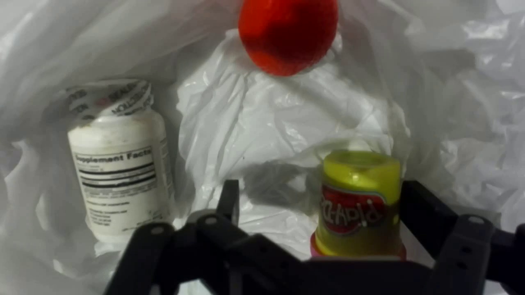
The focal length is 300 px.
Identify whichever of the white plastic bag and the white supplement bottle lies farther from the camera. white plastic bag
